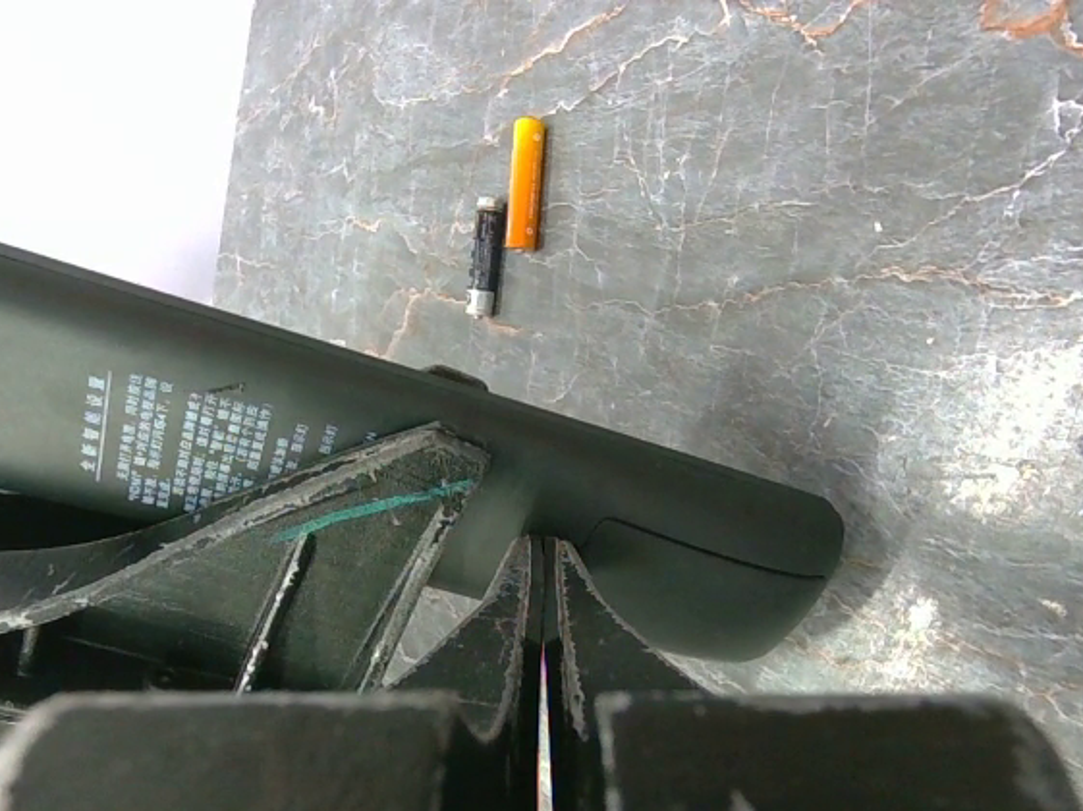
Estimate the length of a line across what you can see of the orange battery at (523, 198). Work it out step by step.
Physical size ≈ 4.2 cm
Edges: (520, 247), (530, 118)
Apparent size = √((530 - 520)² + (247 - 118)²) = 129 px
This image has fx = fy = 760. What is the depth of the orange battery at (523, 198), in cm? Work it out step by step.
Distance from the camera = focal length × physical size / apparent size = 760 × 4.2 / 129 = 24.7 cm
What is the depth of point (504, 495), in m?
0.142
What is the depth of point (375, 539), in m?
0.131
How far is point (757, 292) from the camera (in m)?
0.193
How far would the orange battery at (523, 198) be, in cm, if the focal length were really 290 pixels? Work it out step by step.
Distance from the camera = focal length × physical size / apparent size = 290 × 4.2 / 129 = 9.4 cm
